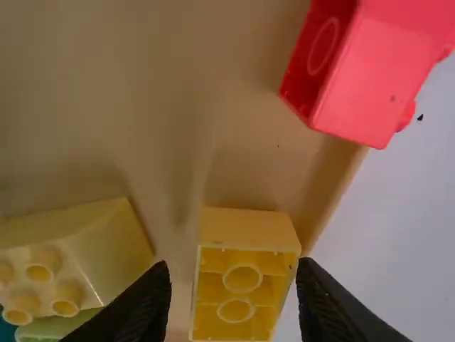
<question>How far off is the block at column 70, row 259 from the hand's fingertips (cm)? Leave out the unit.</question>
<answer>5.3</answer>
